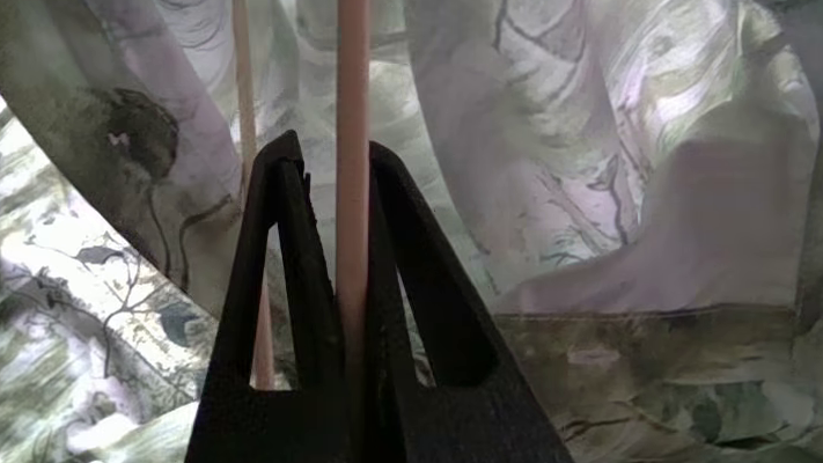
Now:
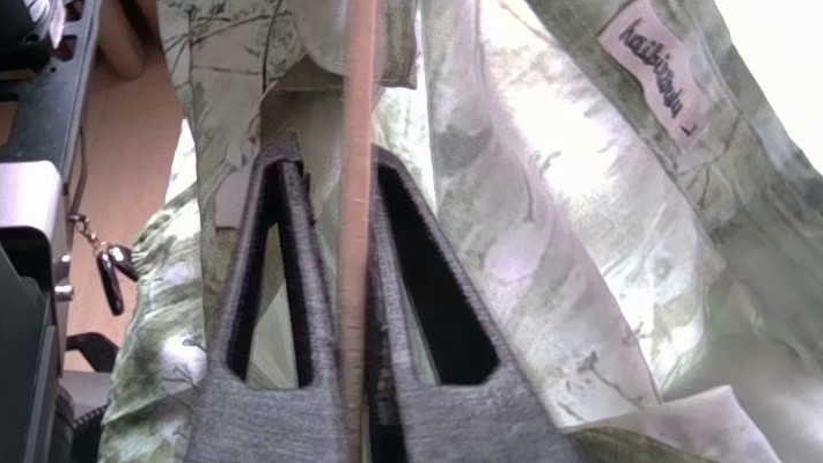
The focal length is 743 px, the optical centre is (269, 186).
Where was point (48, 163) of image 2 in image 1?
out of view
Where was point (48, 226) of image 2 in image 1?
out of view
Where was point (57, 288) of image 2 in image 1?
out of view
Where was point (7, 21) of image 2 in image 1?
out of view
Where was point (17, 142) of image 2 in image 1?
out of view
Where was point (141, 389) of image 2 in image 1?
out of view
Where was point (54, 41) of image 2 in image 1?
out of view
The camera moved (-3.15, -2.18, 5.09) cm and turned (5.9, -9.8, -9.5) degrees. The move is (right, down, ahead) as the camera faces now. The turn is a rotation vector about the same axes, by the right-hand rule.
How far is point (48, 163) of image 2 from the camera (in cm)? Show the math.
Match in image 1: out of view, so can't triangulate
Depth ≈ 48.5 cm
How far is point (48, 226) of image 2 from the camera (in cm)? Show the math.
Match in image 1: out of view, so can't triangulate
Depth ≈ 45.7 cm
